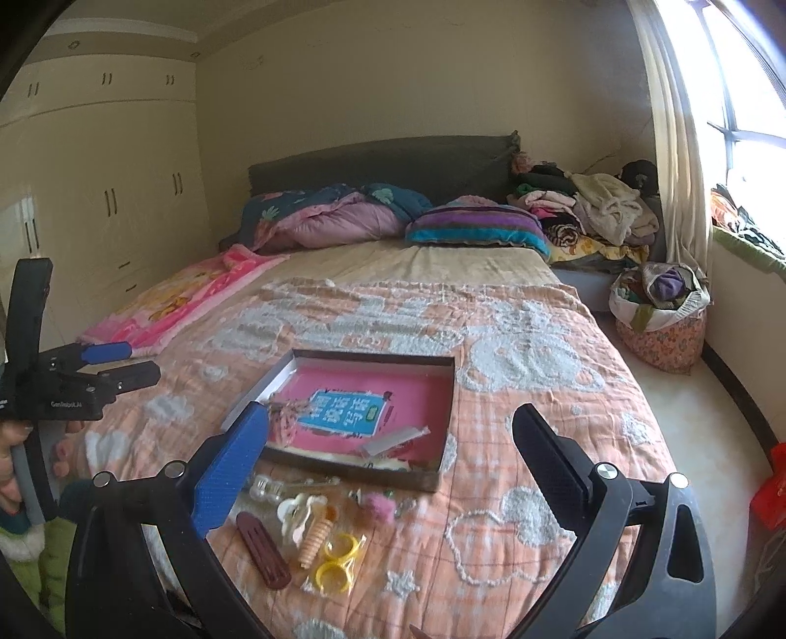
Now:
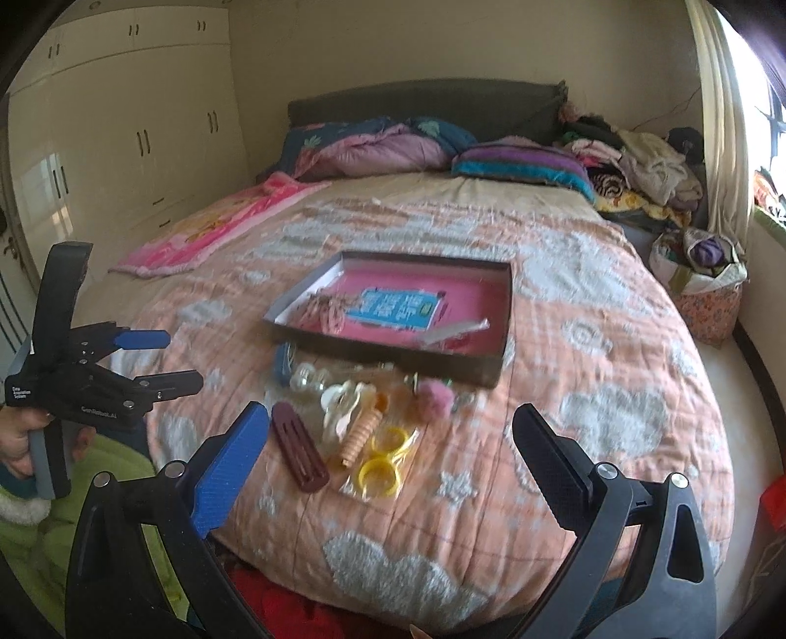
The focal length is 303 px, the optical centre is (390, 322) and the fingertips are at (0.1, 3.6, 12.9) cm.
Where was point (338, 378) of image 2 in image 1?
[291, 491]
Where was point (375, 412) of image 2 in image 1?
[325, 522]
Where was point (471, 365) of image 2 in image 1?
[411, 477]
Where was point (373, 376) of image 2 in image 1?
[322, 490]
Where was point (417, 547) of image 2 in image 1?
[371, 631]
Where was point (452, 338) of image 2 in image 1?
[394, 448]
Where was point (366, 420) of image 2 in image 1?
[318, 529]
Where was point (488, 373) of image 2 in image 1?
[428, 482]
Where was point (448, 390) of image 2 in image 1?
[390, 502]
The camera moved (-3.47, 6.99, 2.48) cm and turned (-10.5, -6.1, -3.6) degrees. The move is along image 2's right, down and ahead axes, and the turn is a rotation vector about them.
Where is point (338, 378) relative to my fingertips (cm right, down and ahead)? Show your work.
In image 1: (291, 491)
Lens distortion: too large to triangulate
Estimated depth ≈ 31.0 cm
Right of the camera ≈ -5.5 cm
Down from the camera ≈ 5.9 cm
Offset = (right, down, depth) − fingertips = (-5.5, 5.9, 31.0) − (0.1, 3.6, 12.9) = (-5.6, 2.3, 18.1) cm
Would closing now pinch that exact spot? no
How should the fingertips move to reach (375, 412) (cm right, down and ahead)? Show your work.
In image 1: (325, 522)
Lens distortion: too large to triangulate
Estimated depth ≈ 27.9 cm
Right of the camera ≈ -1.5 cm
Down from the camera ≈ 8.6 cm
Offset = (right, down, depth) − fingertips = (-1.5, 8.6, 27.9) − (0.1, 3.6, 12.9) = (-1.6, 5.0, 15.0) cm
Would closing now pinch that exact spot? no
